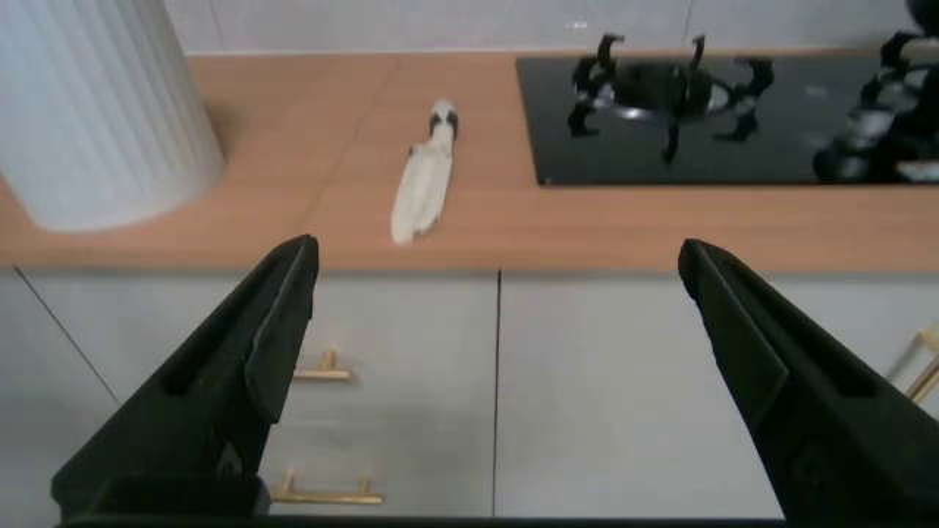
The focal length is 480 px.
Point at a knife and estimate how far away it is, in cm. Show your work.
Position in the image: (426, 173)
Edges: (404, 167), (449, 180)
Span in pixels = √((449 - 404)² + (180 - 167)²) = 47 px
True span ≈ 4.2 cm
Distance = focal length × true span / span in pixels = 480 × 4.2 / 47 = 42.9 cm
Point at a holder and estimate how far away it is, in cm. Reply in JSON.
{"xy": [96, 109], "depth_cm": 34.1}
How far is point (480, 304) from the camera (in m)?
0.415
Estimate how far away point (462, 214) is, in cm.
38.2
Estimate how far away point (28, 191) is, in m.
0.363
